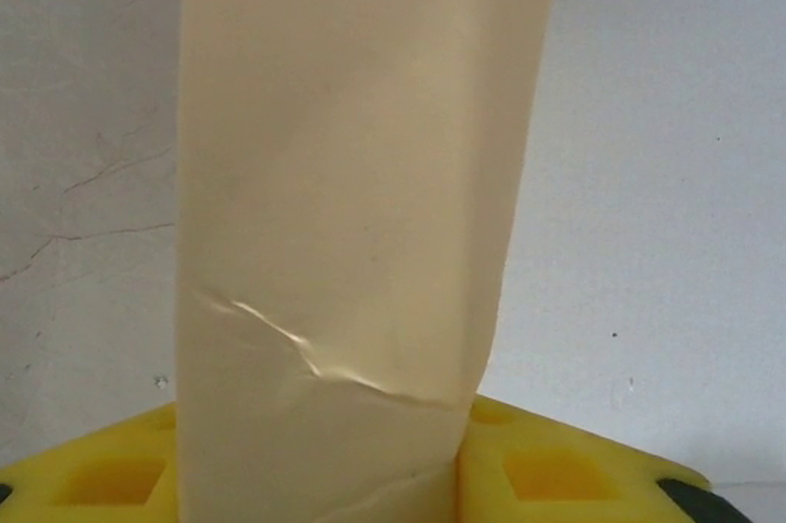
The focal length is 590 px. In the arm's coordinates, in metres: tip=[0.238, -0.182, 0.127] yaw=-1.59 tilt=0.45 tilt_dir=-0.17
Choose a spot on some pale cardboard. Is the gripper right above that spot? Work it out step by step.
Pale cardboard: at (365, 8)
Spot straight below the gripper: (329, 421)
Offset right in the image ~ 0.002 m
Offset up in the image ~ 0.054 m
Image right, in the arm's axes = (cos(yaw), sin(yaw)) = (cos(-1.59), sin(-1.59)) = (-0.019, -1.000)
Image up, in the arm's axes = (-sin(yaw), cos(yaw)) = (1.000, -0.019)
Move = offset right * image right + offset up * image up = 0.002 * (-0.019, -1.000) + 0.054 * (1.000, -0.019) = (0.054, -0.003) m
Goal = tip + move = (0.238, -0.182) + (0.054, -0.003) = (0.292, -0.185) m
Distance to move = sqrt(0.054**2 + (-0.003)**2) = 0.054 m
Lined up (within 0.02 m)? 0.054 >= 0.02, so no
